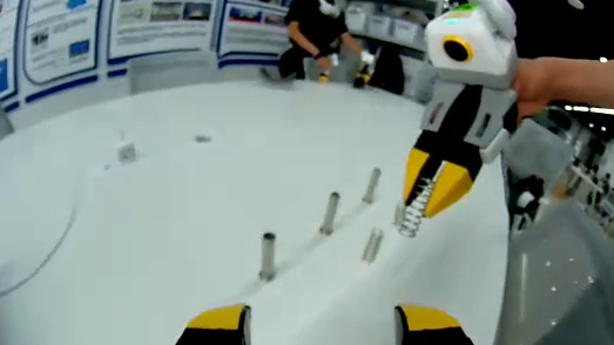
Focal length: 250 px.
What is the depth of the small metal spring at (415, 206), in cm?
20.8
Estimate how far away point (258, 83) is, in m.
1.092
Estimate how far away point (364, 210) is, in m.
0.377
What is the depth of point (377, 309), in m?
0.231
